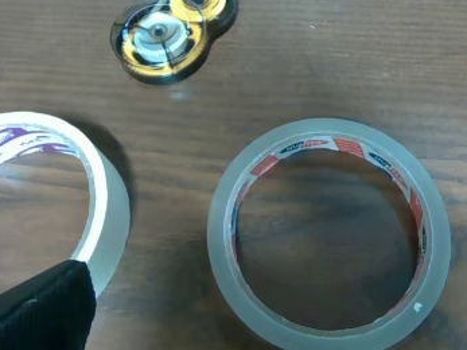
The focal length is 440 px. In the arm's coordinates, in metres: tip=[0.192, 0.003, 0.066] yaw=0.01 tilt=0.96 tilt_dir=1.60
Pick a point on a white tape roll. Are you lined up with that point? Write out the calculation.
White tape roll: at (4, 136)
Going straight down, the gripper lands at: (291, 318)
Gap right in the image ≈ -0.124 m
Gap up in the image ≈ 0.071 m
Image right, in the arm's axes = (cos(yaw), sin(yaw)) = (cos(0.01), sin(0.01)) = (1.000, 0.010)
Image up, in the arm's axes = (-sin(yaw), cos(yaw)) = (-0.010, 1.000)
Move = gap right * image right + gap up * image up = -0.124 * (1.000, 0.010) + 0.071 * (-0.010, 1.000) = (-0.125, 0.070) m
New position = tip + move = (0.192, 0.003) + (-0.125, 0.070) = (0.067, 0.073) m
Length of the move = sqrt((-0.125)^2 + 0.070^2) = 0.143 m
Lined up (within 0.02 m)? 0.143 >= 0.02, so no
